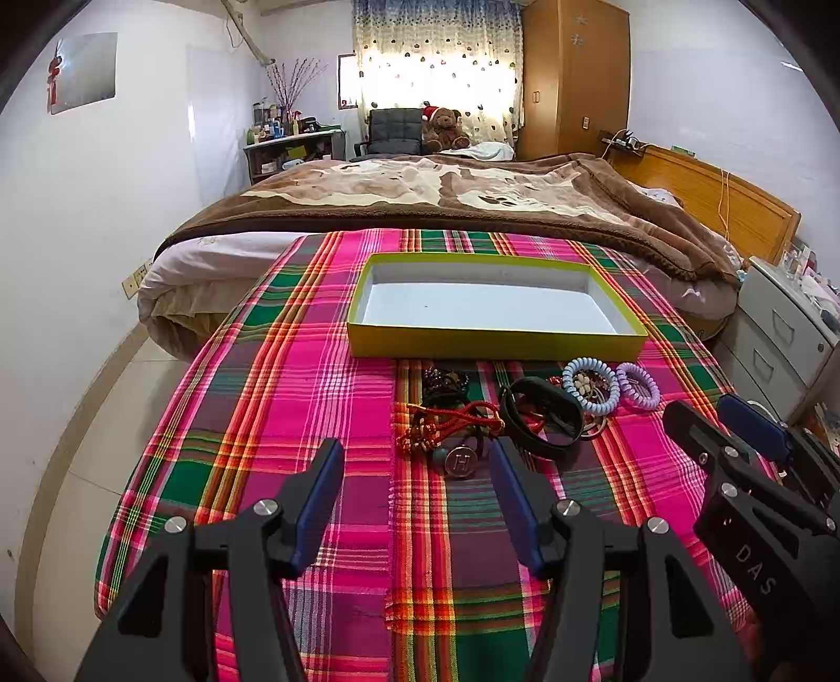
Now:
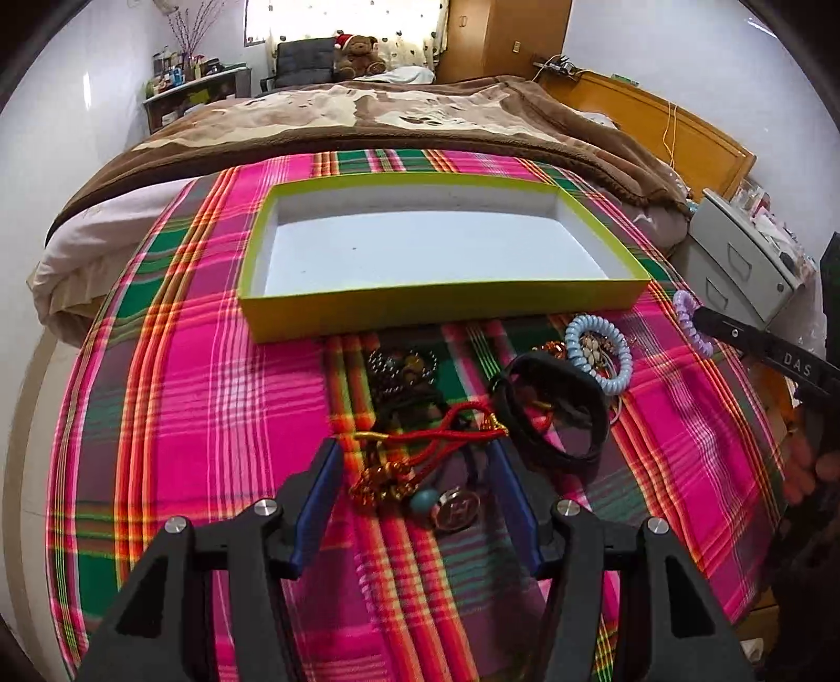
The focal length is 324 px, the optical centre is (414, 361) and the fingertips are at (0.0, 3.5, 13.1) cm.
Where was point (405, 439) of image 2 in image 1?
[437, 412]
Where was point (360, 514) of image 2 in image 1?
[399, 456]
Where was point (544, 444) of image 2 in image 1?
[531, 435]
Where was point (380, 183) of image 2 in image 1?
[451, 261]
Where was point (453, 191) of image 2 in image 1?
[505, 269]
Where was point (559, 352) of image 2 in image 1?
[558, 383]
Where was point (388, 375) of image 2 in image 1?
[433, 378]
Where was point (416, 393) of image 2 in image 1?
[448, 390]
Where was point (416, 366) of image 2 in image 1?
[452, 376]
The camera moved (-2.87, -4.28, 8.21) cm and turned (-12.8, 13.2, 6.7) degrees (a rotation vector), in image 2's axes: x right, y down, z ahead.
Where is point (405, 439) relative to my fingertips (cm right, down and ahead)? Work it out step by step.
Same point in image 1: (437, 412)
Lens distortion: small
With the camera's turn undone = (437, 412) rotated by (12.8, -13.2, -6.7) degrees = (363, 341)
Parallax in y = 341 - 439 = -98 px
Pixels from centre = 341 - 361 = -20 px
Depth = (focal length * move down - pixels from centre * move ahead) / parallax = (324 * (-4.28) - (-20) * 8.21) / (-98) = (-1386.72 - (-164.2)) / (-98) = -1222.52 / (-98) = 12.5 cm
Right of the camera = (x - centre x) * depth / focal length = (405 - 414) * 12.5 / 324 = -0.3 cm
Down from the camera = (y - centre y) * depth / focal length = (439 - 361) * 12.5 / 324 = 3.0 cm
From the fingertips = (right, down, depth) - fingertips = (-0.3, 3.0, 12.5) - (0.0, 3.5, 13.1) = (-0.3, -0.5, -0.6) cm
Between the fingers? yes
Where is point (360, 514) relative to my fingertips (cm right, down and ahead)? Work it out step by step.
Same point in image 1: (399, 456)
Lens distortion: too large to triangulate
Depth by eye: about 12.0 cm
Right of the camera: about -2.2 cm
Down from the camera: about 6.3 cm
From the fingertips = (right, down, depth) - fingertips = (-2.2, 6.3, 12.0) - (0.0, 3.5, 13.1) = (-2.2, 2.8, -1.1) cm
Between the fingers? no
